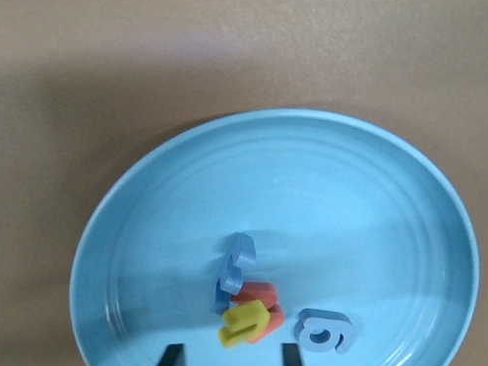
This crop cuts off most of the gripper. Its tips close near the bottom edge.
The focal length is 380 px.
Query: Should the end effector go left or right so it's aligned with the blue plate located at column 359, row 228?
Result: Easy: right.
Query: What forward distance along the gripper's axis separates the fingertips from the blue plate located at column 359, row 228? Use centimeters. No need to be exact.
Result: Approx. 4 cm.
